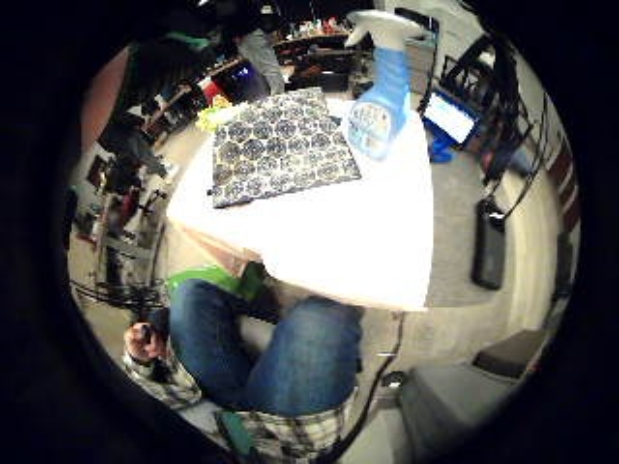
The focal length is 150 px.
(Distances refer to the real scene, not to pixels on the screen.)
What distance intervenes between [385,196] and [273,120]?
0.242m

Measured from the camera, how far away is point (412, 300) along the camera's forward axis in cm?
15.6

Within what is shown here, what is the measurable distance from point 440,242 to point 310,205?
8.26 inches

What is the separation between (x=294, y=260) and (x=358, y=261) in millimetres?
89

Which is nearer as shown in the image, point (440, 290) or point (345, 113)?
point (440, 290)

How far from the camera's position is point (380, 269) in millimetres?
179

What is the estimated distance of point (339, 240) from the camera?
0.668 feet

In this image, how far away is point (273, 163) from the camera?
0.253 m

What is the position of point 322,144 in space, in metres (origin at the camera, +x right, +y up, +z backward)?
(0.015, 0.152, -0.257)

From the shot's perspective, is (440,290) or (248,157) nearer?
(440,290)

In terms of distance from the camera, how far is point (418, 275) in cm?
16.4

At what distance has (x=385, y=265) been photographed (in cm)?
18.0

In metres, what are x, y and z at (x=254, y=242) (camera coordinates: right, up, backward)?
(-0.096, -0.031, -0.223)

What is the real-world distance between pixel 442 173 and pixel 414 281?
207 mm

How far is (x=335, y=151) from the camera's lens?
0.251 m

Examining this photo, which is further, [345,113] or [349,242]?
[345,113]

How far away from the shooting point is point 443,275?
160 millimetres

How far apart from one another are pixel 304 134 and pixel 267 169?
96mm

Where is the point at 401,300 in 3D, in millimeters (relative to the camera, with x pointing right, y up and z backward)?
(115, -102, -160)

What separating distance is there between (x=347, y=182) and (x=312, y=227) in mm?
92

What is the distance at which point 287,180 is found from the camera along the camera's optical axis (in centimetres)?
24.3
